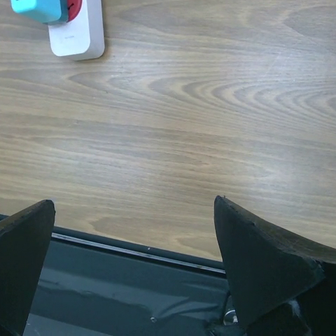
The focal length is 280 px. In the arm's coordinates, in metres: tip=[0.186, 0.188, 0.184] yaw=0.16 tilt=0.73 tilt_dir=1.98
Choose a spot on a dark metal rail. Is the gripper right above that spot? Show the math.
Dark metal rail: pixel (128, 245)
Spot straight below the gripper: (170, 162)
Offset right in the picture ~ -0.052 m
Offset up in the picture ~ -0.105 m
Picture right, in the arm's axes = (cos(yaw), sin(yaw)) = (cos(0.16), sin(0.16)) = (0.987, 0.159)
Picture up, in the arm's axes = (-sin(yaw), cos(yaw)) = (-0.159, 0.987)
Move = offset right * picture right + offset up * picture up = -0.052 * (0.987, 0.159) + (-0.105) * (-0.159, 0.987) = (-0.035, -0.112) m
Target = tip + move = (0.186, 0.188) + (-0.035, -0.112) = (0.151, 0.076) m
Length of the move = sqrt((-0.035)**2 + (-0.112)**2) = 0.117 m
Lined up (within 0.02 m)? 0.117 >= 0.02, so no
